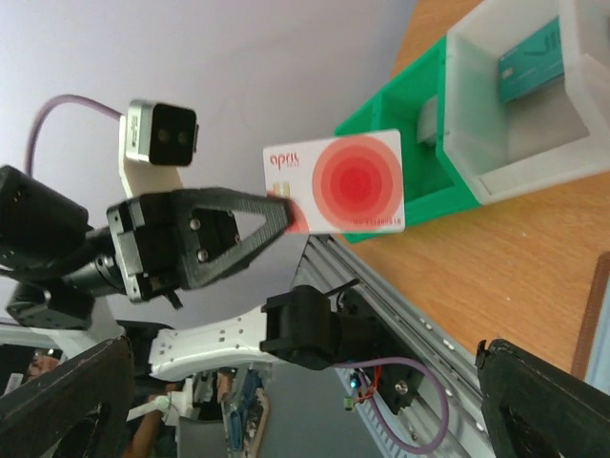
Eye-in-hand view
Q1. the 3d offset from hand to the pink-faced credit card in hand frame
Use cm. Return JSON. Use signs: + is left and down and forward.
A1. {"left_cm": -2.0, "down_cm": -0.3, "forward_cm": 12.9}

